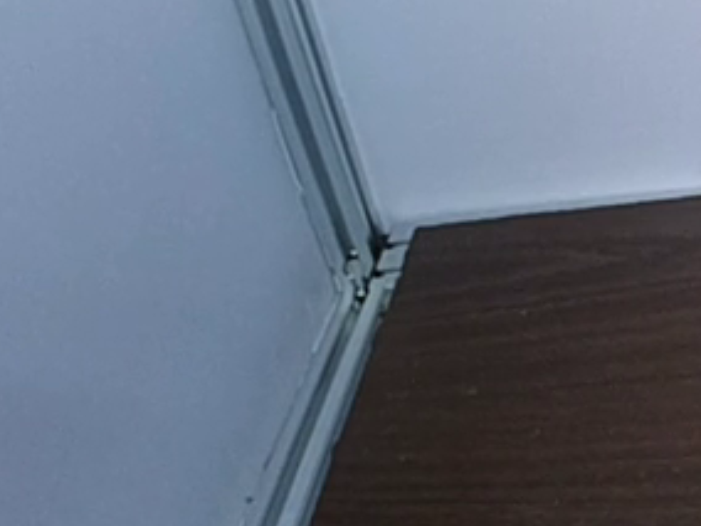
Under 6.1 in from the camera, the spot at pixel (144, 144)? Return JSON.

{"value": false}

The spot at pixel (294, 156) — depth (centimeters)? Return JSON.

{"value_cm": 47}

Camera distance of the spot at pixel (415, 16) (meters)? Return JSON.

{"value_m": 0.46}

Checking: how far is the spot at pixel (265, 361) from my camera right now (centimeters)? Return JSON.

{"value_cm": 41}

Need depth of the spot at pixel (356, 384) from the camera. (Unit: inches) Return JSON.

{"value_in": 15}

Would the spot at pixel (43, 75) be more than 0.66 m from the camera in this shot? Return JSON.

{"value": false}

